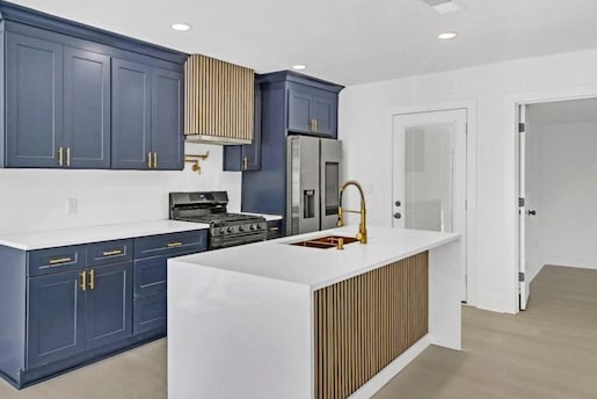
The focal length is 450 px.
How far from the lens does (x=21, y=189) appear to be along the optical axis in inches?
125

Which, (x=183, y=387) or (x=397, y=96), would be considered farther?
(x=397, y=96)

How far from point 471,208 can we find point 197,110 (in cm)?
287

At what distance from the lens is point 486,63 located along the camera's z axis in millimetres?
4469

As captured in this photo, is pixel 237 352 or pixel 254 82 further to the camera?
pixel 254 82

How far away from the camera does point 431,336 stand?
3.68 metres

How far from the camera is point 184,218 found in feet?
13.8

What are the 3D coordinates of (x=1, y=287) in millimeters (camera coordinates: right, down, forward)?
(-1979, 584, 2915)

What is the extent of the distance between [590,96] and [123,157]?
13.1 ft

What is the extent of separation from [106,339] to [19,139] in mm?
1503

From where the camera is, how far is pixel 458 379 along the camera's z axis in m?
3.04

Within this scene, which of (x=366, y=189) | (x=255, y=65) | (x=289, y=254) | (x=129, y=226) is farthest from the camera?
(x=366, y=189)

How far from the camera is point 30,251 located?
8.83 ft

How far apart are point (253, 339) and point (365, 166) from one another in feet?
11.9

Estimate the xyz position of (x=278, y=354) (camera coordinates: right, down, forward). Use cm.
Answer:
(-9, 66, 196)

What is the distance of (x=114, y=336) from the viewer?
323 cm

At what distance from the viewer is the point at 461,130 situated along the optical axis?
186 inches

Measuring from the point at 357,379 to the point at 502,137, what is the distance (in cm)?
294

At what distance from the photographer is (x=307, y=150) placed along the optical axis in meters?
4.85

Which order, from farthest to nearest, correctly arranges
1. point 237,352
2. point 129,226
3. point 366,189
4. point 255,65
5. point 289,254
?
point 366,189
point 255,65
point 129,226
point 289,254
point 237,352

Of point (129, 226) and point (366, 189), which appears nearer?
point (129, 226)

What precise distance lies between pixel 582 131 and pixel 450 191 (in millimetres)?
3155

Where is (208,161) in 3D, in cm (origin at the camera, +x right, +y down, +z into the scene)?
(-95, -40, 470)
